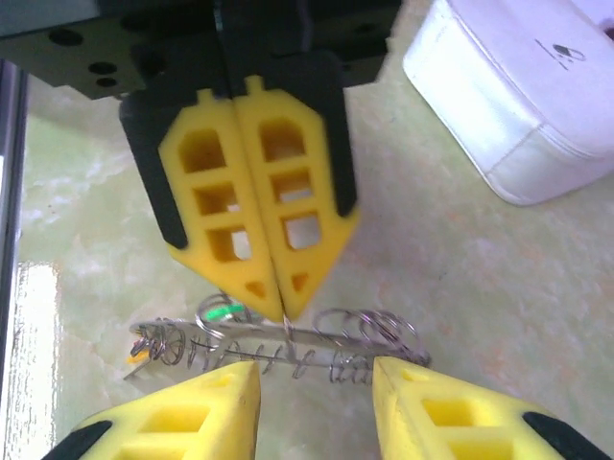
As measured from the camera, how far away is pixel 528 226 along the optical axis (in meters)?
0.404

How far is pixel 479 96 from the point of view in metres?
0.393

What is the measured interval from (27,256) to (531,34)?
0.535m

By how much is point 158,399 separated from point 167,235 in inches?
1.54

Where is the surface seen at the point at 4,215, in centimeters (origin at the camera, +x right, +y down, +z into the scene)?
(-22.6, -1.2, 27.3)

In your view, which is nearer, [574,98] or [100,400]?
[100,400]

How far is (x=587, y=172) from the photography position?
0.386 metres

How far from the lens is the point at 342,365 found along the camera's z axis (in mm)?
282

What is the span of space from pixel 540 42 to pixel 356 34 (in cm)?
42.5

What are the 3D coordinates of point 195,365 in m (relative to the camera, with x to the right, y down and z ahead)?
(-0.079, 0.093, 0.257)

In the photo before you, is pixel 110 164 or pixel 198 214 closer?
pixel 198 214

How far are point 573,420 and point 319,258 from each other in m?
0.338

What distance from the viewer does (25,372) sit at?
0.231 m

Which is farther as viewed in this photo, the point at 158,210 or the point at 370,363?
the point at 370,363

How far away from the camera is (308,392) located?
26.8 centimetres

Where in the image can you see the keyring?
(288, 353)

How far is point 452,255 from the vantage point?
14.12 inches

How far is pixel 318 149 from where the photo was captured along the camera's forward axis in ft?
0.295
